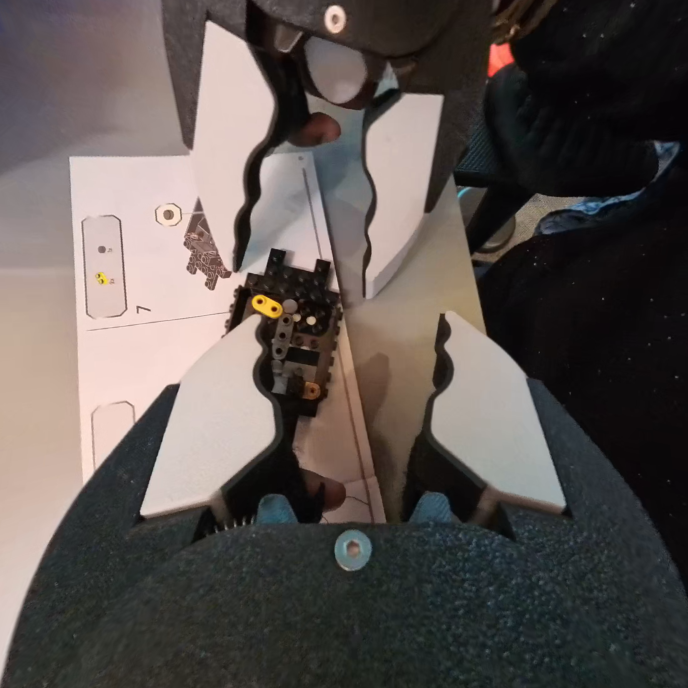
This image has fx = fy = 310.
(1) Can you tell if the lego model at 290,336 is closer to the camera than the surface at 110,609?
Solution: no
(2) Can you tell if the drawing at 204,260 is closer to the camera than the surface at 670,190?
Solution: yes
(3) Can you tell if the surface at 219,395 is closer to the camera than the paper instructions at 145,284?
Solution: yes
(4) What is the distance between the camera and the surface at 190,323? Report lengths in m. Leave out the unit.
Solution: 0.161
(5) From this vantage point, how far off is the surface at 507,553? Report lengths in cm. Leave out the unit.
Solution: 4.9
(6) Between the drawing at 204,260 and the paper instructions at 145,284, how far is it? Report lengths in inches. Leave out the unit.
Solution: 1.2
